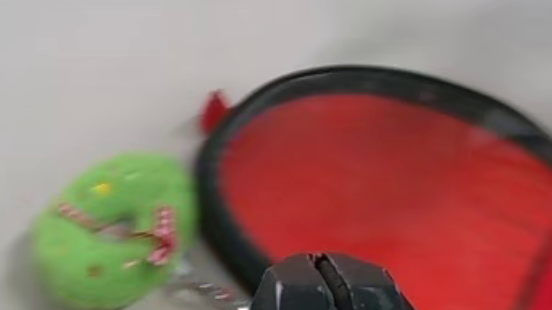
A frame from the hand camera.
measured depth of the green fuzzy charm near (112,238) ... 24 cm.
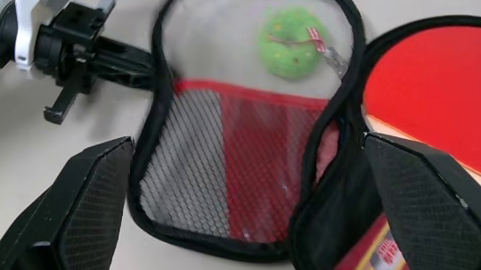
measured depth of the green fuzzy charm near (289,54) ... 31 cm.
